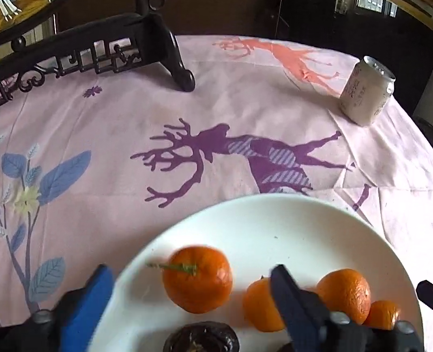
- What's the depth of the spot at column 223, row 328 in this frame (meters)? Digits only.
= 0.125
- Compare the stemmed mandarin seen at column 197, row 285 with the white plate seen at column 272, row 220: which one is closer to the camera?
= stemmed mandarin
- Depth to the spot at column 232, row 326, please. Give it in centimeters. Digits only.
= 14.3
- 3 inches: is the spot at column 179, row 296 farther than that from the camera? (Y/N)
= Y
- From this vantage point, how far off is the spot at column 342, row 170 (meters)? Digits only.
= 0.247
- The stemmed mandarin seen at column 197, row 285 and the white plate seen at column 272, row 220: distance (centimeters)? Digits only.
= 7.7
